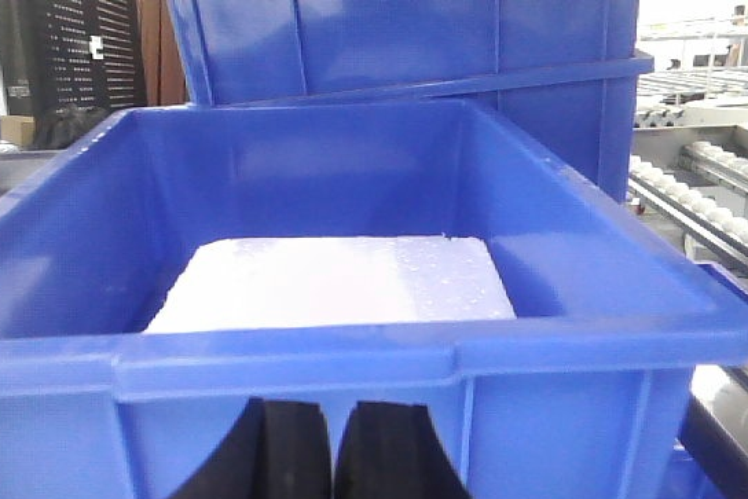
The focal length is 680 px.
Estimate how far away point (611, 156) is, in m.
0.713
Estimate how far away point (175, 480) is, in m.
0.279
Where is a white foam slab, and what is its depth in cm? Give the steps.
Pixel: (332, 282)
Edges: (170, 287), (499, 273)
Apparent size = sqrt((499 - 170)^2 + (287 - 273)^2) = 329 px
True size ≈ 24.4 cm
Depth = focal length * true size / apparent size = 680 * 24.4 / 329 = 50.4 cm
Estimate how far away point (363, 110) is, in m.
0.660
